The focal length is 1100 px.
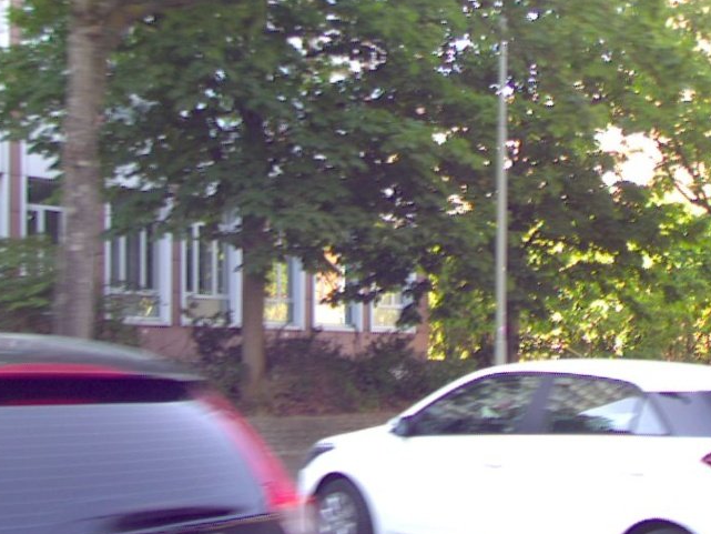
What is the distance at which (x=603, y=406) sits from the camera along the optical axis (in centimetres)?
647

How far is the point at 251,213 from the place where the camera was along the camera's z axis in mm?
13694

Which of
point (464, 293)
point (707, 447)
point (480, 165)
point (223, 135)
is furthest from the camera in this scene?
point (464, 293)

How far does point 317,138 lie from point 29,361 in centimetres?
1135

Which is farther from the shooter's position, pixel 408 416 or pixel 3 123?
pixel 3 123

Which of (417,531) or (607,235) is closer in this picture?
(417,531)

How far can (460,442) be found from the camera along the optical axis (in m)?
7.04

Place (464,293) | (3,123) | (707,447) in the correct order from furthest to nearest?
(464,293)
(3,123)
(707,447)

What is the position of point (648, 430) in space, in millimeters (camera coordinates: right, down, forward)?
(1641, 884, 6210)

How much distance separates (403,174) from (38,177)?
10025 millimetres

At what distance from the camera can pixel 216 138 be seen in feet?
47.1

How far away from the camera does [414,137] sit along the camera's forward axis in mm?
13953

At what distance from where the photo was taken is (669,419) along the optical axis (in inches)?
241

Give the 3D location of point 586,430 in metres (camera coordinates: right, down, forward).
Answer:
(1.34, 0.92, 6.46)

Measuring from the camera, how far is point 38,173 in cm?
2205

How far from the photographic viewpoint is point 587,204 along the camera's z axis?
66.7ft

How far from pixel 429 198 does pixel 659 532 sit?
920 centimetres

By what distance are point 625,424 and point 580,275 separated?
17.3 m

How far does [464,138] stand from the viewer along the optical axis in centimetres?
1622

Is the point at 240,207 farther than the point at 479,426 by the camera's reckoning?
Yes

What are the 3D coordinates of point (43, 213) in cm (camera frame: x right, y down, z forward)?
(-632, -103, 2221)

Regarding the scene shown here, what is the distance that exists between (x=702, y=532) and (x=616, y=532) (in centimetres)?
54

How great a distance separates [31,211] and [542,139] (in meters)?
12.6
